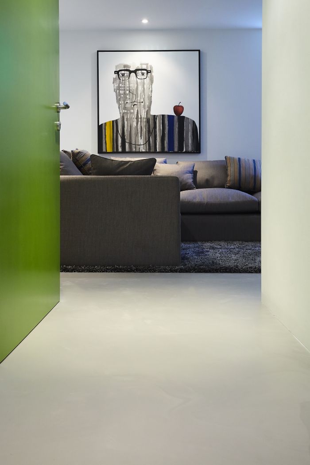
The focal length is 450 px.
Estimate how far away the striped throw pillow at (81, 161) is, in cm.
495.7
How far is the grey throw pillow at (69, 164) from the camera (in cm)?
359.8
